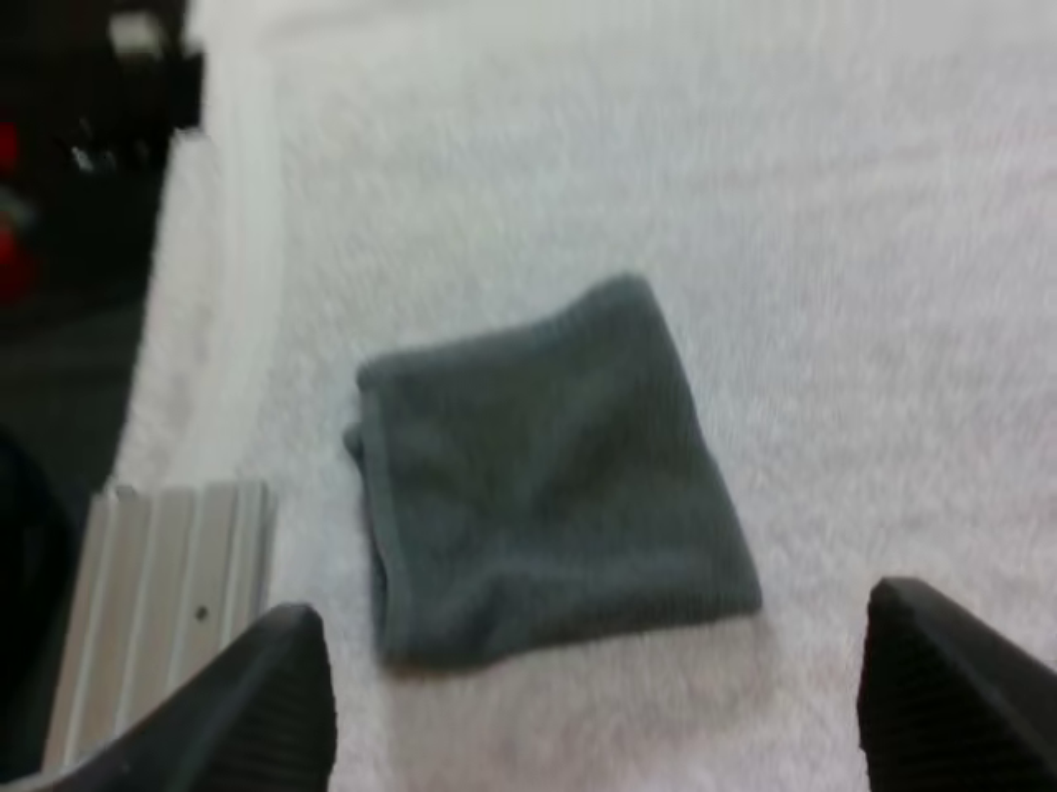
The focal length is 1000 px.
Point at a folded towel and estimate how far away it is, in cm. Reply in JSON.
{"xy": [544, 479], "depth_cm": 41.0}
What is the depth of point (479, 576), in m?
0.39
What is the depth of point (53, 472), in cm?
46.5
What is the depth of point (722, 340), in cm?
45.0
